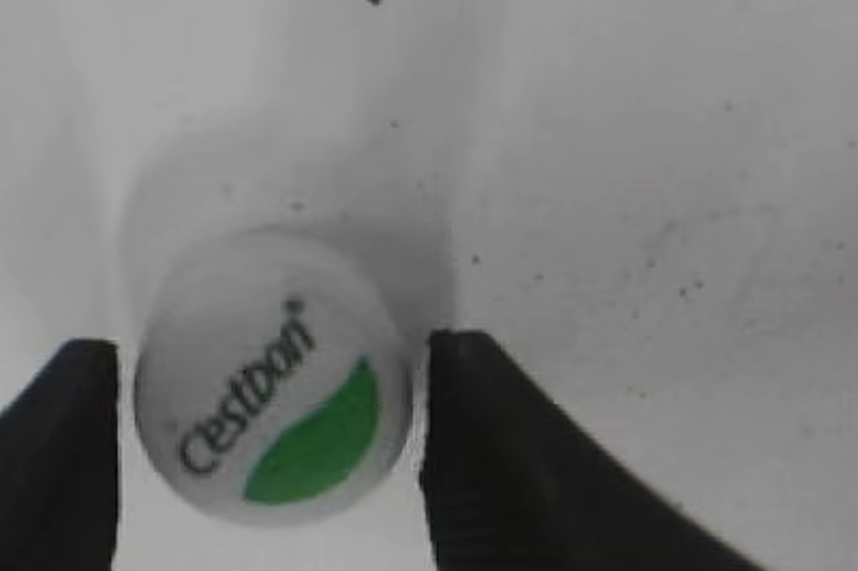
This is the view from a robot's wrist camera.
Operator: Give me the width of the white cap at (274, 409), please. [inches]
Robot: 1.2 in
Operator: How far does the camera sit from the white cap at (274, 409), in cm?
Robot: 10.9 cm
